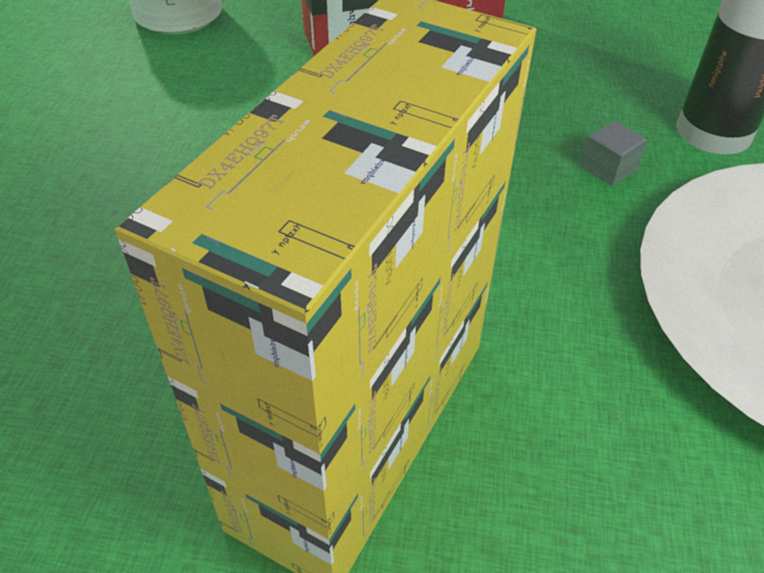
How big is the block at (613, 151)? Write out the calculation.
Real size ~ 3.9 cm
Opposite edges: (598, 177), (627, 127)
Size in pixels = sqrt((627 - 598)**2 + (177 - 127)**2) = 58 px
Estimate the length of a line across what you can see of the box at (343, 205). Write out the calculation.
Real size ~ 20.6 cm
Opposite edges: (197, 460), (459, 7)
Size in pixels = sqrt((459 - 197)**2 + (460 - 7)**2) = 523 px
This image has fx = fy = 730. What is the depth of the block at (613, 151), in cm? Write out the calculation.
Depth = focal length * real size / size in pixels = 730 * 3.9 / 58 = 49.1 cm
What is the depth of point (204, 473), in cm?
30.5
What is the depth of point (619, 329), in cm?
43.6
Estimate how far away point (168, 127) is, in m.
0.564
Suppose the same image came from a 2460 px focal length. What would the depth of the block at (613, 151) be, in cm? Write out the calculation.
Depth = focal length * real size / size in pixels = 2460 * 3.9 / 58 = 165.4 cm
